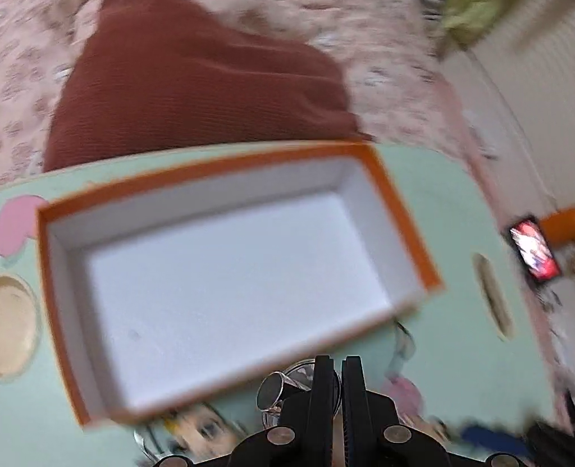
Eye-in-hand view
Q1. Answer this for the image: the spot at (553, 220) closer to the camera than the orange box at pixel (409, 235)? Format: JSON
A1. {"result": false}

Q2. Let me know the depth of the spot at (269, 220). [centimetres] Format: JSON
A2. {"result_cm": 27.7}

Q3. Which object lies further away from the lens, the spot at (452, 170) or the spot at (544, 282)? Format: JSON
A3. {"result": "spot at (544, 282)"}

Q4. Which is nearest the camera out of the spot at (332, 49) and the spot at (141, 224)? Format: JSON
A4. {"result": "spot at (141, 224)"}

